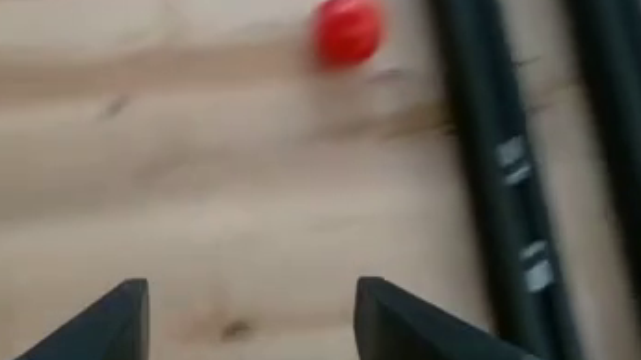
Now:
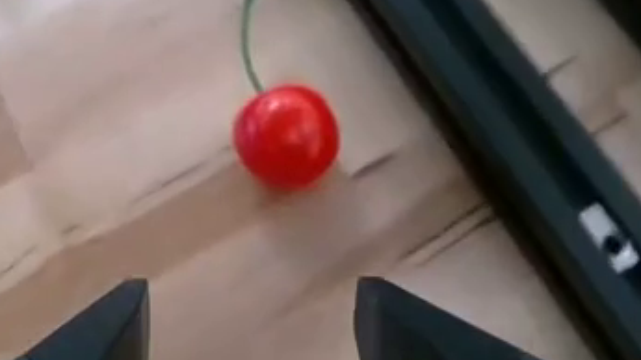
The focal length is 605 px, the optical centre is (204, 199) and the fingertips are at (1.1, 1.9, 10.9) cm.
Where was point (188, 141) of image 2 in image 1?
[278, 7]
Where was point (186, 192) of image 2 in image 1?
[264, 41]
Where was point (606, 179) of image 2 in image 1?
[526, 138]
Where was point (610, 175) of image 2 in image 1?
[529, 139]
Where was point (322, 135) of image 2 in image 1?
[372, 37]
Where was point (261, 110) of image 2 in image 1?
[337, 5]
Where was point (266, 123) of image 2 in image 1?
[338, 16]
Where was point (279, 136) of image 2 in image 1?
[343, 28]
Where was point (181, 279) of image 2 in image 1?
[240, 97]
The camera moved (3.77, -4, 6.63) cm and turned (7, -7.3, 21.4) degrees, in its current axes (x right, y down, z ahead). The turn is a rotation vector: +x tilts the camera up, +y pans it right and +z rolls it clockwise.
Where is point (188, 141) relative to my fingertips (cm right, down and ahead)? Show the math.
Same point in image 1: (278, 7)
Lens distortion: small
With the camera's turn undone = (278, 7) rotated by (-7, 7.3, -21.4) degrees = (291, 54)
Shift in x = 291 - 188 = 103 px
Pixels from centre = 291 - 204 = 87 px
Depth = (focal length * move right - pixels from centre * move ahead) / shift = (605 * 3.77 - 87 * 6.63) / 103 = (2280.85 - 576.81) / 103 = 1704.04 / 103 = 16.5 cm
Right of the camera = (x - centre x) * depth / focal length = (188 - 204) * 16.5 / 605 = -0.4 cm
Down from the camera = (y - centre y) * depth / focal length = (141 - 199) * 16.5 / 605 = -1.6 cm
From the fingertips = (right, down, depth) - fingertips = (-0.4, -1.6, 16.5) - (1.1, 1.9, 10.9) = (-1.5, -3.5, 5.6) cm
Would closing now pinch that exact spot? no
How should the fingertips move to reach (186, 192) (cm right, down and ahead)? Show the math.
Same point in image 1: (264, 41)
Lens distortion: small
With the camera's turn undone = (264, 41) rotated by (-7, 7.3, -21.4) degrees = (291, 90)
Shift in x = 291 - 186 = 105 px
Pixels from centre = 291 - 204 = 87 px
Depth = (focal length * move right - pixels from centre * move ahead) / shift = (605 * 3.77 - 87 * 6.63) / 105 = (2280.85 - 576.81) / 105 = 1704.04 / 105 = 16.2 cm
Right of the camera = (x - centre x) * depth / focal length = (186 - 204) * 16.2 / 605 = -0.5 cm
Down from the camera = (y - centre y) * depth / focal length = (192 - 199) * 16.2 / 605 = -0.2 cm
From the fingertips = (right, down, depth) - fingertips = (-0.5, -0.2, 16.2) - (1.1, 1.9, 10.9) = (-1.6, -2.1, 5.3) cm
Would closing now pinch that exact spot? no
